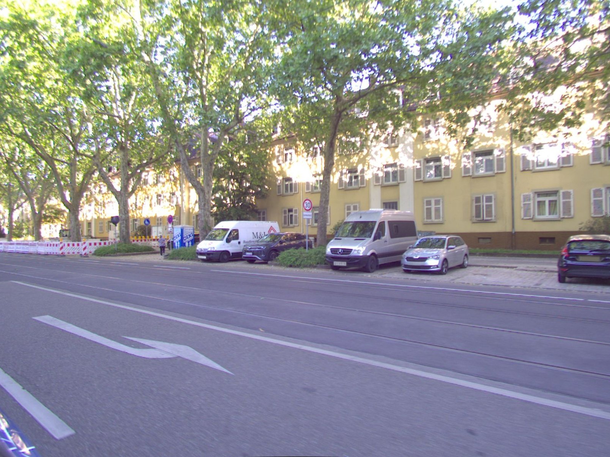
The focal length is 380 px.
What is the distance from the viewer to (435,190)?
2729 centimetres

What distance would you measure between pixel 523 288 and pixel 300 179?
82.1ft

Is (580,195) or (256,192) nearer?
(580,195)

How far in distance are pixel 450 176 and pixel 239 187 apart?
18155 millimetres

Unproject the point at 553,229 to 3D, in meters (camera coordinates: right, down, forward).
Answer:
(14.79, 0.09, 22.97)

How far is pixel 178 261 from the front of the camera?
77.2 ft

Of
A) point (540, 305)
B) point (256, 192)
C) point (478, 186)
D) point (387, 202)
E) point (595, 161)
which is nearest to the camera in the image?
point (540, 305)

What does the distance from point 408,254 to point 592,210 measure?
1391cm

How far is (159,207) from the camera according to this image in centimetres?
4892

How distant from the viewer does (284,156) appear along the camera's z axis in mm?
36467

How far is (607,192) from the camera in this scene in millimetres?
21452

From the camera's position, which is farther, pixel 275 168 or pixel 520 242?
pixel 275 168

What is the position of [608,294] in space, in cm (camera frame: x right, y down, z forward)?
(815, 171, 1039)

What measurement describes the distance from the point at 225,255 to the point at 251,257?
2.51 meters

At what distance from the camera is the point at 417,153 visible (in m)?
28.2

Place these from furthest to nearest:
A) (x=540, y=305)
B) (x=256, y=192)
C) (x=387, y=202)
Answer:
1. (x=256, y=192)
2. (x=387, y=202)
3. (x=540, y=305)

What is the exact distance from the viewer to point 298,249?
71.4 ft

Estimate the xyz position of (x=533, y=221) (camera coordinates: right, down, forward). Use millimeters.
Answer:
(13947, -412, 23569)

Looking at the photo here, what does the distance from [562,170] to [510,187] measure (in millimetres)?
2858

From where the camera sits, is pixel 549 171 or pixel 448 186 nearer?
pixel 549 171

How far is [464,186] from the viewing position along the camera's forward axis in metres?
26.1

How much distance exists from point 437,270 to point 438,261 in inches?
13.1

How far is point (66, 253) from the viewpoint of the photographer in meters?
32.0
